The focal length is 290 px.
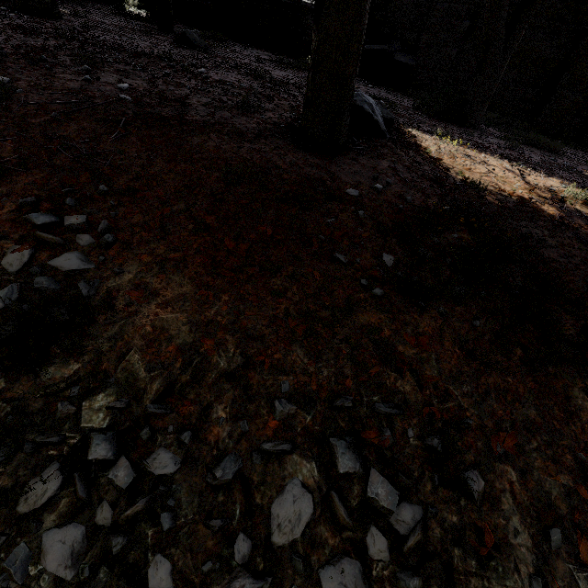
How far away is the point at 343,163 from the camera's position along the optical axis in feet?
10.6

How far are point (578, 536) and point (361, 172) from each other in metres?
3.09

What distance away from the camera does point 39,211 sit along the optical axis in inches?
79.0

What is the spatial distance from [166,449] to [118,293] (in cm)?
96

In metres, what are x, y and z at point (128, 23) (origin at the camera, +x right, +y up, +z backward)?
(-4.65, 7.59, -8.24)

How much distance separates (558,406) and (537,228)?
2.09 metres

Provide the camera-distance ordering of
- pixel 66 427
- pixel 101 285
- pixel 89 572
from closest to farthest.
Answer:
pixel 89 572
pixel 66 427
pixel 101 285

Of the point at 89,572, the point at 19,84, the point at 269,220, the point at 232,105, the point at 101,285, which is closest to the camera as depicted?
the point at 89,572

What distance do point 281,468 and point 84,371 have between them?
1116mm

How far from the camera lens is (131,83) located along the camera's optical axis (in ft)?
12.5

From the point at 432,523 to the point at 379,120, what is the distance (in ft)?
16.0

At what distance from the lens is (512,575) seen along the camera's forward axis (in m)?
1.30

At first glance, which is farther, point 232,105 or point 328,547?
point 232,105

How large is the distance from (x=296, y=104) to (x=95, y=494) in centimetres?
562

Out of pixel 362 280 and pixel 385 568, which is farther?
pixel 362 280

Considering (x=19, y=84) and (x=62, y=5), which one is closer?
(x=19, y=84)

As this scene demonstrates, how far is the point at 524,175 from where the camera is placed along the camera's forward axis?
4.59m

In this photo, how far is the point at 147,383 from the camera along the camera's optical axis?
1523 mm

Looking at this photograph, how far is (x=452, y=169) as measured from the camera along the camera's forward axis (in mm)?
3988

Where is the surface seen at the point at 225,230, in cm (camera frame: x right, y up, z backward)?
(-51, 48, -220)

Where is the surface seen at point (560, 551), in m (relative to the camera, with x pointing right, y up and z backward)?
(1.25, -1.21, -1.38)

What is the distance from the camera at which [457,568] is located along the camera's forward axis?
4.23 ft

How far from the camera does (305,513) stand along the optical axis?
4.24 feet
